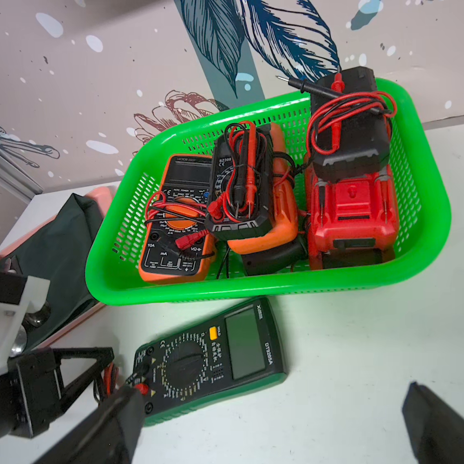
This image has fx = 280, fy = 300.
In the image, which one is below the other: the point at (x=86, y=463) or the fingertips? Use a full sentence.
The point at (x=86, y=463) appears below the fingertips in the image.
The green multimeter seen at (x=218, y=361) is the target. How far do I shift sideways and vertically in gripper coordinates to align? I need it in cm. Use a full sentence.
The sideways and vertical offset from the gripper's axis to the green multimeter seen at (x=218, y=361) is 5.6 cm to the left and 14.4 cm down.
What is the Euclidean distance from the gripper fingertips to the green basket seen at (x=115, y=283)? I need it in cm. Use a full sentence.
The green basket seen at (x=115, y=283) is located 27.6 cm from the end effector's fingertips.
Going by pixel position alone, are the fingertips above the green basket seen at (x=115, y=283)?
No.
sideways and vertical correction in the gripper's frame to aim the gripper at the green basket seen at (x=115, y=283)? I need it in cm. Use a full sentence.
The in-plane displacement from the gripper axis to the green basket seen at (x=115, y=283) amounts to 17.7 cm to the left and 8.8 cm down.
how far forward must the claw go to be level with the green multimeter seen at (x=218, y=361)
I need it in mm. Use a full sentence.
The fingertips would come level with the green multimeter seen at (x=218, y=361) after a forward move of 142 mm.
